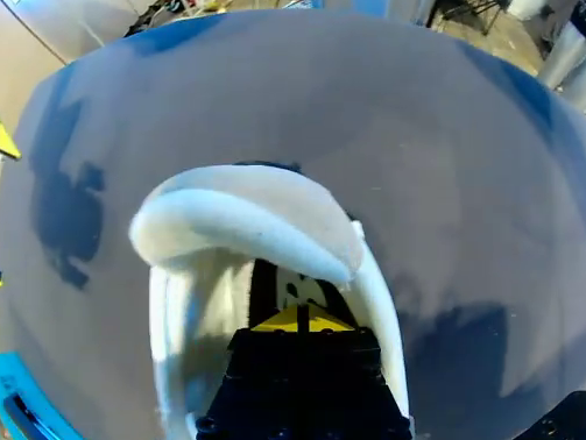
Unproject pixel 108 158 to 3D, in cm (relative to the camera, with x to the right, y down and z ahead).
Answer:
(-18.9, -6.0, 19.4)

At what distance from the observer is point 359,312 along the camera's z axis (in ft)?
0.242

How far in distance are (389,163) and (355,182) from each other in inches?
1.13

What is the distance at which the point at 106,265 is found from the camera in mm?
175

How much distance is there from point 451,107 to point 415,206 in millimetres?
100

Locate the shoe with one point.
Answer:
[242, 222]

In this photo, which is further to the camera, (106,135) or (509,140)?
(106,135)

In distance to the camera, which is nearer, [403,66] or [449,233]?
[449,233]

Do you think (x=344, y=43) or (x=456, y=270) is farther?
(x=344, y=43)

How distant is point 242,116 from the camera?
0.589 feet

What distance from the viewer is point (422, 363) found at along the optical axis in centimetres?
13.2

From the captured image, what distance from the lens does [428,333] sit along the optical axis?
5.34 inches

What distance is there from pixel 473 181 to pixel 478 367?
147 mm

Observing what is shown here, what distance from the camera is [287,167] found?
16.7cm

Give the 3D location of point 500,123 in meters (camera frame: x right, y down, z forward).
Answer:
(0.189, -0.086, 0.152)

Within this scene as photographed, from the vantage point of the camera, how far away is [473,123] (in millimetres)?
156

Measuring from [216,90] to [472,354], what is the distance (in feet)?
0.989

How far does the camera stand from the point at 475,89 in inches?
6.33
